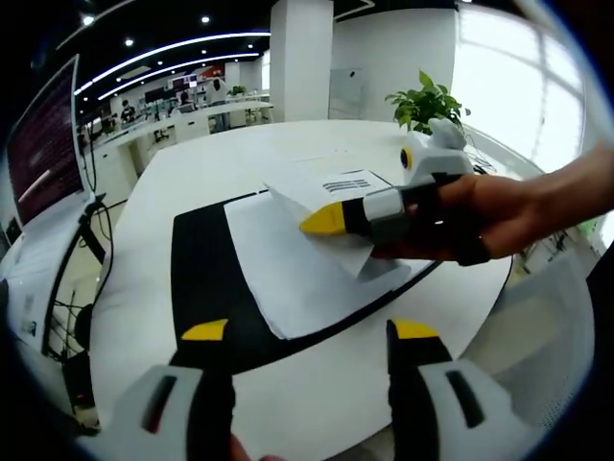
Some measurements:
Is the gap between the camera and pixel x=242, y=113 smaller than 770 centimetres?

Yep

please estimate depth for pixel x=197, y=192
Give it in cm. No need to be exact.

42 centimetres.

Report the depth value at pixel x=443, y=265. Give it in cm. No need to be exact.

Roughly 27 centimetres.

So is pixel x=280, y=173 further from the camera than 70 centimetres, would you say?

Nope

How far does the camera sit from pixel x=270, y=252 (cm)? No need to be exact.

28 centimetres.

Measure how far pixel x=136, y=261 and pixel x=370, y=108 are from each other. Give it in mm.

roughly 3310 millimetres

